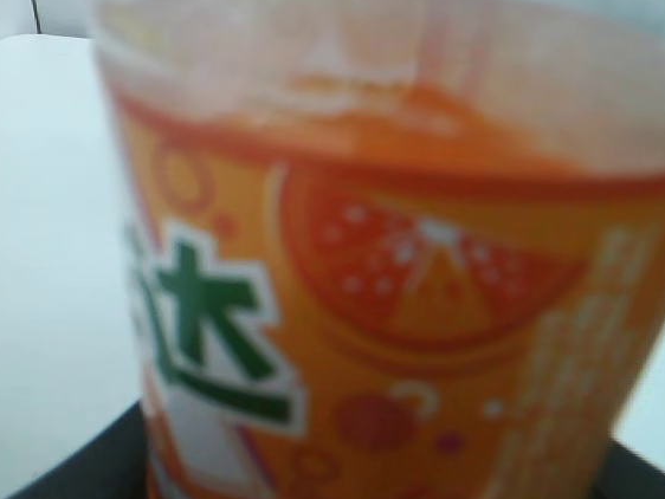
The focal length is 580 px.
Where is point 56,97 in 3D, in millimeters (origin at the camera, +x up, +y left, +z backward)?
(131, 237, -497)

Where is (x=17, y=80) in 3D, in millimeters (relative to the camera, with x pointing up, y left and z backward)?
(152, 284, -522)

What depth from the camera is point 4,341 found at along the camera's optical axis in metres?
0.258

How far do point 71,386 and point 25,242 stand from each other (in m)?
0.117

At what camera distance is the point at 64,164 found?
0.399 meters

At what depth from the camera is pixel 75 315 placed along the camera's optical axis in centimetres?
27.4

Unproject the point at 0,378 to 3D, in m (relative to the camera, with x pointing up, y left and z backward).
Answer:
(-0.052, 0.134, -0.240)

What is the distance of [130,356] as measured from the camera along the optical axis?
25.4 centimetres

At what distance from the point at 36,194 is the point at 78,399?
0.181 metres

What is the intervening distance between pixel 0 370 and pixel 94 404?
0.046 m

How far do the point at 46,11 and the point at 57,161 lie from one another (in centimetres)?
36.4

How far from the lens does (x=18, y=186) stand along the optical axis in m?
0.371

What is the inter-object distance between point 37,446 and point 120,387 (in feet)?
0.117

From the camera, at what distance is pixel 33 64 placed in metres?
0.559

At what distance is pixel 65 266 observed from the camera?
30.4 centimetres

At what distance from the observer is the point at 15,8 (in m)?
0.641

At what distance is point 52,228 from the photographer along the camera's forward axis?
0.333 m

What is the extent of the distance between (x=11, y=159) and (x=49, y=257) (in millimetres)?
132
